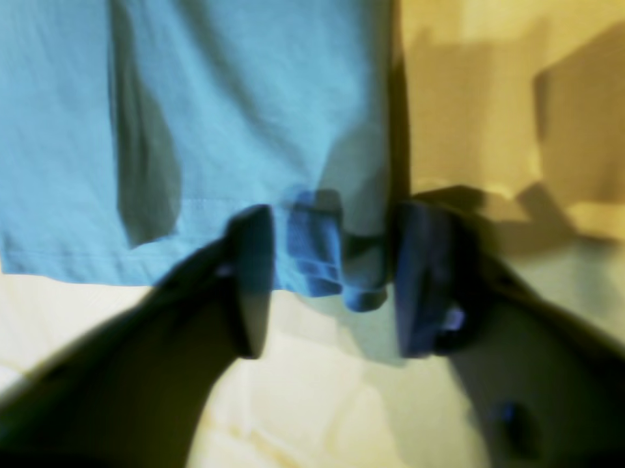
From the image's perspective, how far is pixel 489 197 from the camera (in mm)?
106

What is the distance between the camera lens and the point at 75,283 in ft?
0.725

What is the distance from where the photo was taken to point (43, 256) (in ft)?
0.738

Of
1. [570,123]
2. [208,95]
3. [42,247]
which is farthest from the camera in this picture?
[42,247]

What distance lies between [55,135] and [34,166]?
30 millimetres

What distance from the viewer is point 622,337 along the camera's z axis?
0.102 meters

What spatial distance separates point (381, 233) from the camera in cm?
10.8

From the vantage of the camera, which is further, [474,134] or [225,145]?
[225,145]

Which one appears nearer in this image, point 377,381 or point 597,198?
point 597,198

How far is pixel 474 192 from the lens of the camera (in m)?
0.107

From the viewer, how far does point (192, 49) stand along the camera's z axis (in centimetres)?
13.5

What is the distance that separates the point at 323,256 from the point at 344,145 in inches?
1.44

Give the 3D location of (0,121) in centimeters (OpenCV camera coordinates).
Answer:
(-16.5, -6.0, 20.1)

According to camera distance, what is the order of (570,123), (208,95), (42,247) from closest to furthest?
(570,123), (208,95), (42,247)

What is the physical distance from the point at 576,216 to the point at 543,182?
1.4 cm

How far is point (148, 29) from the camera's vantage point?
14.1cm

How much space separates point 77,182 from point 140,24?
9.0 centimetres

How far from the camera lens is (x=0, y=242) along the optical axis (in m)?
0.241

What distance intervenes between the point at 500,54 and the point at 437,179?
3.8cm

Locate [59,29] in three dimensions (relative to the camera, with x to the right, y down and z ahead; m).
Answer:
(-0.108, -0.088, 0.160)

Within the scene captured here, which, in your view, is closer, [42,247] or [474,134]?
[474,134]

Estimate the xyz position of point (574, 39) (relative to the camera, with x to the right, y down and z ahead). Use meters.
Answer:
(0.067, -0.049, 0.084)

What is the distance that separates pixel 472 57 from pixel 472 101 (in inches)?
0.47
